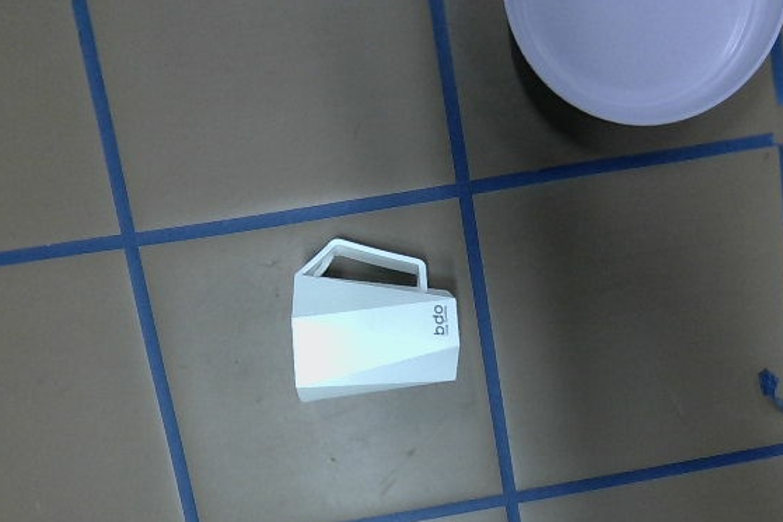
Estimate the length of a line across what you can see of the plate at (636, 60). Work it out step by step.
Real size ≈ 16.1 cm
Opposite edges: (528, 60), (762, 60)
Size in pixels = 762 − 528 = 234 px
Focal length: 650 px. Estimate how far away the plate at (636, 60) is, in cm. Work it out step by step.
Distance = focal length × real size ÷ size in pixels = 650 × 16.1 ÷ 234 = 44.7 cm
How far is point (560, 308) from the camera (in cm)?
48.5
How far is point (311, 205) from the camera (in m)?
0.461
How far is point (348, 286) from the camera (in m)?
0.421
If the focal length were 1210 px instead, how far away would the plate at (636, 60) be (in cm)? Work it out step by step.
Distance = focal length × real size ÷ size in pixels = 1210 × 16.1 ÷ 234 = 83.3 cm
